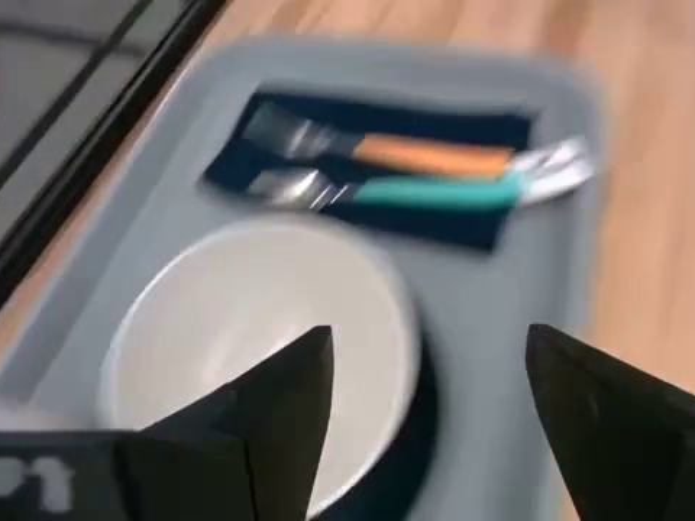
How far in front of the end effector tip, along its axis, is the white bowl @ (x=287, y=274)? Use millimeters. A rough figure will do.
144 millimetres.
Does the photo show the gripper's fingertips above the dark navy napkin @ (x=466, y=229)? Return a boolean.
False.
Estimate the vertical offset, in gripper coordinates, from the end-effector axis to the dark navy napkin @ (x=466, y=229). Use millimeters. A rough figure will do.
31 millimetres down.
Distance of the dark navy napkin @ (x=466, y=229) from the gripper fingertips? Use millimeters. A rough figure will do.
221 millimetres.
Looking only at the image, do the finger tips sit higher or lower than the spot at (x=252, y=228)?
Lower.
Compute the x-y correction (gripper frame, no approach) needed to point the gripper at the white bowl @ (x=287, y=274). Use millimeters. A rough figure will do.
68 millimetres left, 37 millimetres down.
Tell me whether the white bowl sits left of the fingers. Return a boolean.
True
